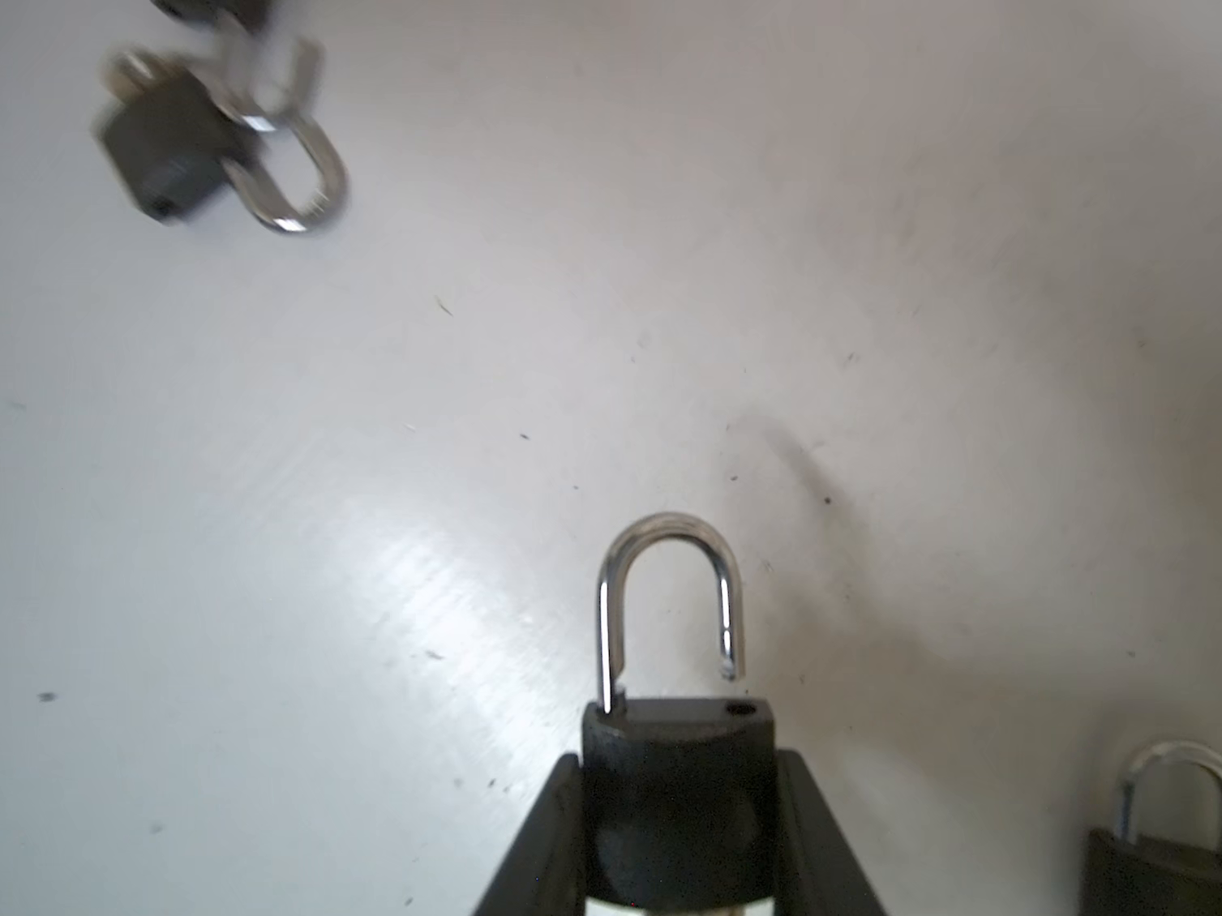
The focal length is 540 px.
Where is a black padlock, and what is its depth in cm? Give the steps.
Pixel: (167, 136)
Edge pixels: (119, 174), (205, 88)
Size in pixels = sqrt((205 - 119)**2 + (174 - 88)**2) = 122 px
True size ~ 3.3 cm
Distance from the camera = focal length * true size / size in pixels = 540 * 3.3 / 122 = 14.6 cm
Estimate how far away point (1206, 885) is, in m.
0.114
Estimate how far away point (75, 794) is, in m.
0.155
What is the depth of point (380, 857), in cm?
14.5
